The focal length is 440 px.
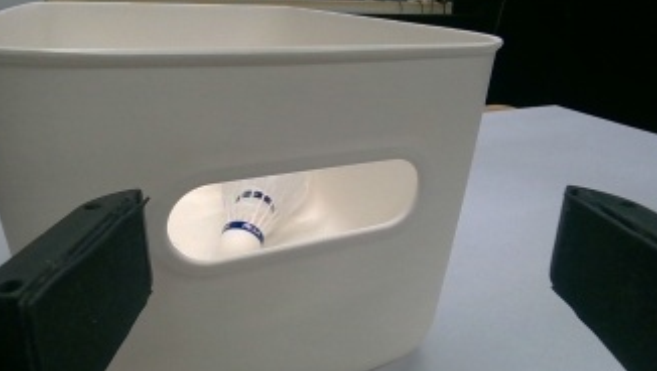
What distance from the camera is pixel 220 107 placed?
0.377 feet

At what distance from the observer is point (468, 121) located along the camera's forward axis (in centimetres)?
16.5

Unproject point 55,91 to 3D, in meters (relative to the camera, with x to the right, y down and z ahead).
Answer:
(-0.064, -0.022, 0.098)

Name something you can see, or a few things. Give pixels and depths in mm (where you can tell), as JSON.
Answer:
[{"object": "shuttlecock", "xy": [254, 216], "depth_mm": 272}, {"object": "bin", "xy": [222, 188]}]

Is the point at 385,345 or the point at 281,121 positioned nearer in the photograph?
the point at 281,121

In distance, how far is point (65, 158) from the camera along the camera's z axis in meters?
0.105

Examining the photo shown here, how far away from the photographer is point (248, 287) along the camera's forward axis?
14.6 centimetres

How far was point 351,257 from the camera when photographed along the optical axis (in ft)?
0.532

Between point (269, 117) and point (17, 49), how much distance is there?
61mm

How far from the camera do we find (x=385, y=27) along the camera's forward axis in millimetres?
234

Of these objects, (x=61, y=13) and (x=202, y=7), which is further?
(x=202, y=7)

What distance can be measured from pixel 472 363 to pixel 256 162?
15.8cm

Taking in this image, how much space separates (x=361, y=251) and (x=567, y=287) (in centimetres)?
8.0

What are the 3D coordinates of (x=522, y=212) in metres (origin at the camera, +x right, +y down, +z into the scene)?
(0.160, 0.022, 0.371)

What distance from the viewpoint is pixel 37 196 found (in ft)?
0.359

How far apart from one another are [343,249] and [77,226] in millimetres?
100

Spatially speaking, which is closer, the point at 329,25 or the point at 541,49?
the point at 329,25

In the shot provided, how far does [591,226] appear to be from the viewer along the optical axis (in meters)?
0.084
